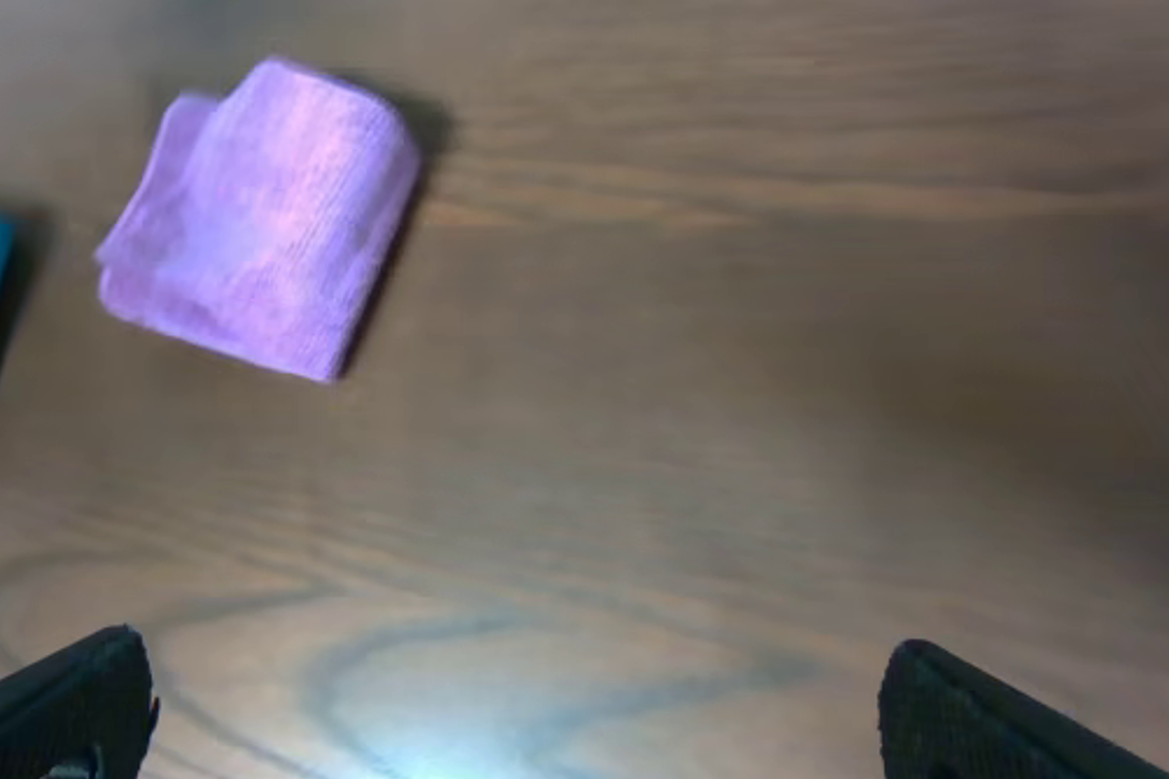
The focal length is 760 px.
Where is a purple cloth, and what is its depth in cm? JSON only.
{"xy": [243, 248], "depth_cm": 36.1}
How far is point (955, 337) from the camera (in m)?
0.29
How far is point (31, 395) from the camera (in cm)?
42.3
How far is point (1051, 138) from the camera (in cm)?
30.4
